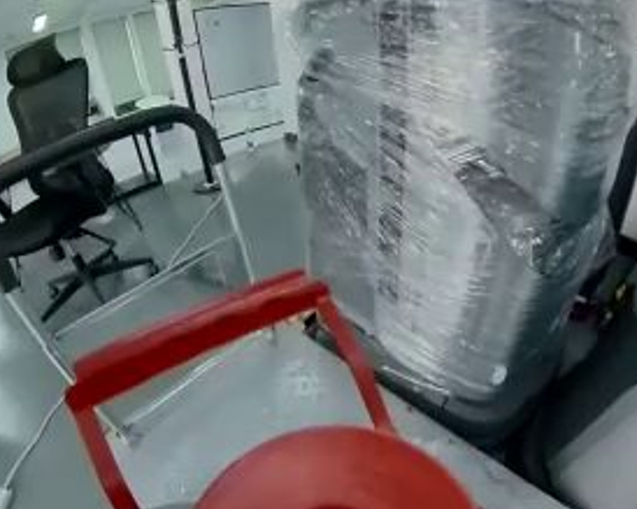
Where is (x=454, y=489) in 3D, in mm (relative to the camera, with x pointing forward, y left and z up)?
(74, -36, -60)

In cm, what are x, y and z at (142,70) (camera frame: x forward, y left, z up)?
(746.2, 389.6, 426.3)

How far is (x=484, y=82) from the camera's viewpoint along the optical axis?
492 millimetres

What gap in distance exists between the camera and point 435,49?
1.702 ft

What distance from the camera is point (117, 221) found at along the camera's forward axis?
250.4 cm

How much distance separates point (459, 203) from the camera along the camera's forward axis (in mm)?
583

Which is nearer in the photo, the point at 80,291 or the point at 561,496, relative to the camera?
the point at 561,496

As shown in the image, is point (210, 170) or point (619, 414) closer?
point (619, 414)

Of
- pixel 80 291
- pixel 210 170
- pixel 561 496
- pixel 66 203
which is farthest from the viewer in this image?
pixel 210 170

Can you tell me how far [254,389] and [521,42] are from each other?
36.15 inches

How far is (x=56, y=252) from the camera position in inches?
57.00

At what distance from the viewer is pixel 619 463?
1.405 ft

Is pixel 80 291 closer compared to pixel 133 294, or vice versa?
pixel 133 294

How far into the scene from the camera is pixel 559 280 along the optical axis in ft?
1.94

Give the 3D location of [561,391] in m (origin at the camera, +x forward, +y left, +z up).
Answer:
(0.691, -0.587, -0.305)

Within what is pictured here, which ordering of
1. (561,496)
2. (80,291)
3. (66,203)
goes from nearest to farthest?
1. (561,496)
2. (66,203)
3. (80,291)

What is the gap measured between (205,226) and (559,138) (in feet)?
6.69

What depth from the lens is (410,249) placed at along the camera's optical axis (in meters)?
0.69

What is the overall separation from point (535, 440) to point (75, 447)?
140.6 cm

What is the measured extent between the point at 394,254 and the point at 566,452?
558 millimetres

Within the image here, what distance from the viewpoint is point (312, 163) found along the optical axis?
2.778ft

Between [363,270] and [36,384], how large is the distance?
1.44 metres

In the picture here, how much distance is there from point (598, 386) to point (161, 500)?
3.073 feet
